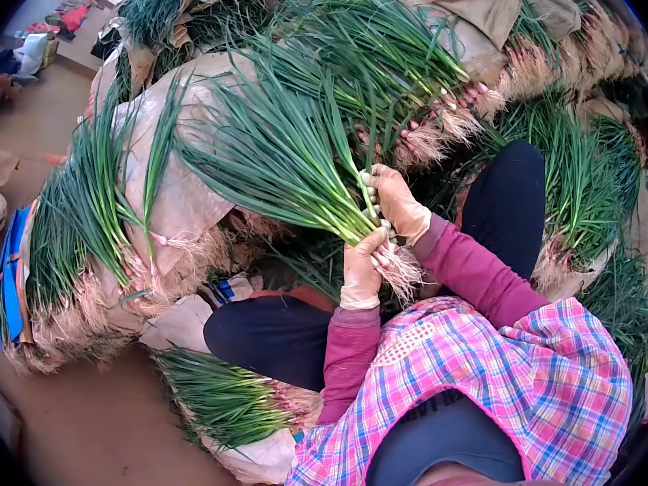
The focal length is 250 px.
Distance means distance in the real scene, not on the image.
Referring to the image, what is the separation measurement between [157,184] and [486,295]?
67.7cm

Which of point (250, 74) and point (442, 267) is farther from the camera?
point (250, 74)

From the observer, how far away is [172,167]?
0.481 m

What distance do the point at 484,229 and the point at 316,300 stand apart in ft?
1.522

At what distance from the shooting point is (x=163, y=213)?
1.505 ft

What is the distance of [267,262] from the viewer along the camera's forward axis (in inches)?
28.70

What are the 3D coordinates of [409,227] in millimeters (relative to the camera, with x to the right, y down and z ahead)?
(138, -24, 388)

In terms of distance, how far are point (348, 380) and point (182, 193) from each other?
0.508 meters

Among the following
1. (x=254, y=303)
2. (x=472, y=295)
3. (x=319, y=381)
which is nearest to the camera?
(x=472, y=295)

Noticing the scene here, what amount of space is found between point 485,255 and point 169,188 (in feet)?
2.084

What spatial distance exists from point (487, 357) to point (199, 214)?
57.1 centimetres

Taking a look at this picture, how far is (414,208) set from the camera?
37.5cm

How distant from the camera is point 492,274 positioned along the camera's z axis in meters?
0.320

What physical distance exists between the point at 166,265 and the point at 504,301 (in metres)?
0.613

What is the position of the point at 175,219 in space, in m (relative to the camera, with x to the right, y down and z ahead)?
(-0.321, -0.049, 0.468)

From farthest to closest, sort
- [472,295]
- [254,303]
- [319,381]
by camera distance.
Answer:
[254,303] → [319,381] → [472,295]

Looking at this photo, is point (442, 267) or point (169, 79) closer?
point (442, 267)

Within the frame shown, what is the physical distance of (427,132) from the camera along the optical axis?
470 millimetres

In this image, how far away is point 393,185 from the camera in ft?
1.279

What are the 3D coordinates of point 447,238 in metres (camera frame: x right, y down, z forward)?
(0.193, -0.006, 0.355)

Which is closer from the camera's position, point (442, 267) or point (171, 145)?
point (442, 267)

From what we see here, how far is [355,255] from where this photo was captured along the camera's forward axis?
38.9 cm

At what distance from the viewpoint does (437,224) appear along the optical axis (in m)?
0.367
